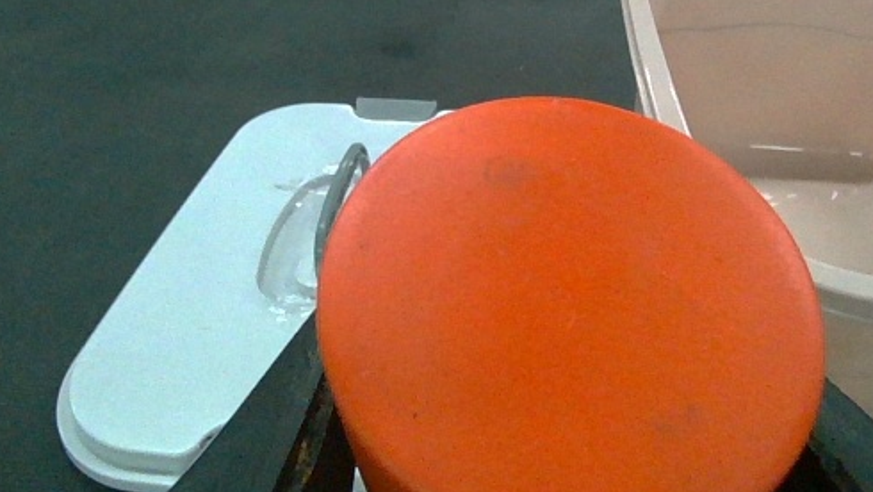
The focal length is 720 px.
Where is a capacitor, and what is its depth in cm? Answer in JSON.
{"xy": [571, 327], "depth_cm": 6.1}
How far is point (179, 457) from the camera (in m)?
0.305
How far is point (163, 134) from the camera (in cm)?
58.1
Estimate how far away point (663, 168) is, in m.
0.069
